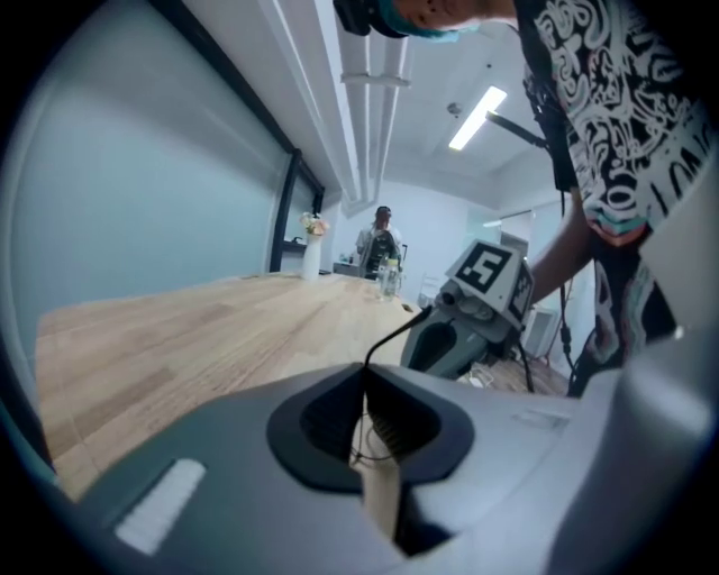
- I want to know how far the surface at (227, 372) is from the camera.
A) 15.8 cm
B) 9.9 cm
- A) 15.8 cm
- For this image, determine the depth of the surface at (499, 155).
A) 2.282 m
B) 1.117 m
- A) 2.282 m
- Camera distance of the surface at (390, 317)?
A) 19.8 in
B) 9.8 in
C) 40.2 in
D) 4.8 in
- A) 19.8 in
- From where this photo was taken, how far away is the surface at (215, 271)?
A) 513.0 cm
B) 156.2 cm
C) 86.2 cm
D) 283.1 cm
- C) 86.2 cm
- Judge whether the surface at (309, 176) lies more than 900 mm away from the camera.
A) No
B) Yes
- B) Yes
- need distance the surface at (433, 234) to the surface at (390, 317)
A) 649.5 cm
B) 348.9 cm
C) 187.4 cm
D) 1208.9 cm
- B) 348.9 cm
